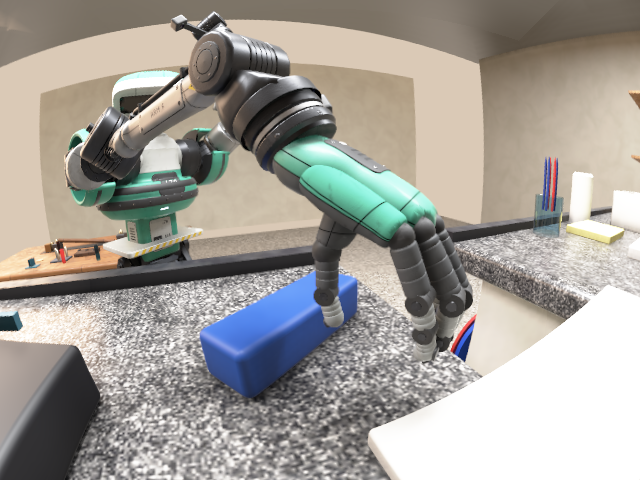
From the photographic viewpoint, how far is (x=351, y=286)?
1.046ft

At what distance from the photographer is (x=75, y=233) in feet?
15.43

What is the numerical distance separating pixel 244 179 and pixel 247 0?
11.718 feet

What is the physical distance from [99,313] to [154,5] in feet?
12.63

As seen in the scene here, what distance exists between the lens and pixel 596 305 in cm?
25.6

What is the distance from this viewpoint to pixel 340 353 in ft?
0.89

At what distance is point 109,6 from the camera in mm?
1981

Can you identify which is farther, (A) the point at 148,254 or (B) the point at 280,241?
(B) the point at 280,241

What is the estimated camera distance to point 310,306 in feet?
0.87

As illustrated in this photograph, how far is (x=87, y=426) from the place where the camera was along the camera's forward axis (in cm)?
14.9

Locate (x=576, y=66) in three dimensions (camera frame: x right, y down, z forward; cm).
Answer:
(374.9, -253.6, 259.3)

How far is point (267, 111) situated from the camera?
0.533ft

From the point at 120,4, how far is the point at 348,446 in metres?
4.09

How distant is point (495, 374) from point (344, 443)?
0.431 ft

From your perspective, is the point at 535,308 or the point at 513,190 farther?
the point at 513,190

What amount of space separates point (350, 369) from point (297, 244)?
4297 millimetres

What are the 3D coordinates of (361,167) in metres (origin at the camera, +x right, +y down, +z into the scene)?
(0.023, -0.041, 0.160)

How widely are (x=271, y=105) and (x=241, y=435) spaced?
0.725 ft

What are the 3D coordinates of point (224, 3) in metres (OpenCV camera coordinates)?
(-1.164, -2.883, 2.648)

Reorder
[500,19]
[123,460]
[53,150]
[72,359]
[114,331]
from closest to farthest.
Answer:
[123,460], [72,359], [114,331], [500,19], [53,150]

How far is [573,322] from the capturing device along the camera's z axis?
0.774ft

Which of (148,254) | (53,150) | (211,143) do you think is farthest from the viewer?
(53,150)
